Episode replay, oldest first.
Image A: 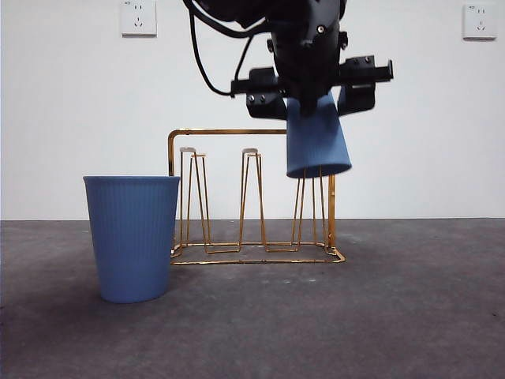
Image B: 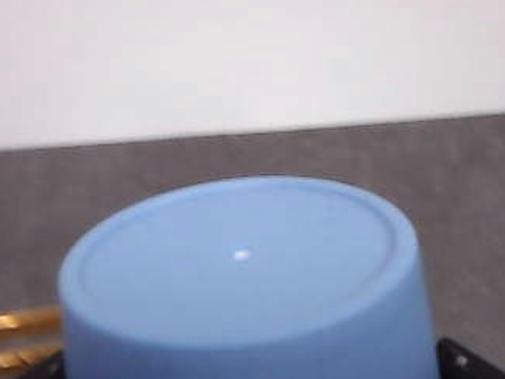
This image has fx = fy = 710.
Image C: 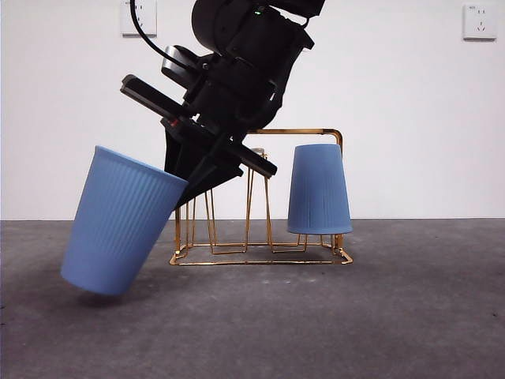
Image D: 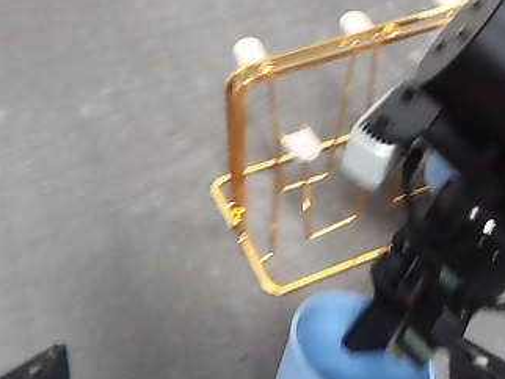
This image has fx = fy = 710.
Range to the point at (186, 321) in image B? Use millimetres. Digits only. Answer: 95
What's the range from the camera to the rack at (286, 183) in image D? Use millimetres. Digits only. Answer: 637
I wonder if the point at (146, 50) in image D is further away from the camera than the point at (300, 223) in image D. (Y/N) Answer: Y.
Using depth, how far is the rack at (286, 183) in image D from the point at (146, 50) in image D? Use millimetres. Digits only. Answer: 240
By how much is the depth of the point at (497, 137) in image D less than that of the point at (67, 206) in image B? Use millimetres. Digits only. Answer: 266
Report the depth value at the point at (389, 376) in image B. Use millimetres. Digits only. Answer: 100
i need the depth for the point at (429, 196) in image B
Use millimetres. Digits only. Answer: 557
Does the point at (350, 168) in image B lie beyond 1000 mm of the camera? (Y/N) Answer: N.
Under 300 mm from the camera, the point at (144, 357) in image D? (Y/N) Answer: N.
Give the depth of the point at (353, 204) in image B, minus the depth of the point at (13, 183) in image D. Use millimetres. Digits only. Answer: -531
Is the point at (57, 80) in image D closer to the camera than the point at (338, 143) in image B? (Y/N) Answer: N.
